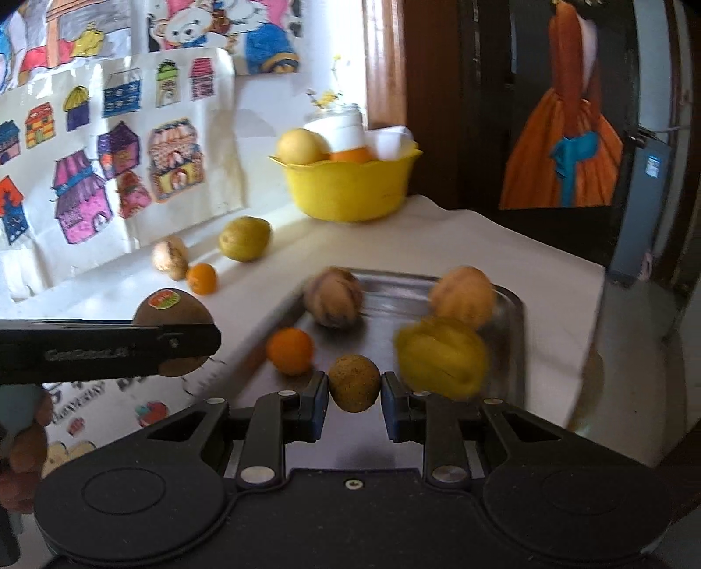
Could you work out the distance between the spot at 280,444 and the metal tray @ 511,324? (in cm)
21.0 centimetres.
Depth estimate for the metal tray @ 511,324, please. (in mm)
228 millimetres.
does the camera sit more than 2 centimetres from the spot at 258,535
Yes.
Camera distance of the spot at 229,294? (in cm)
32.1 centimetres.
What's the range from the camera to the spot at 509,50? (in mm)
505 millimetres.
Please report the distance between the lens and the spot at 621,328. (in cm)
112.2 centimetres.
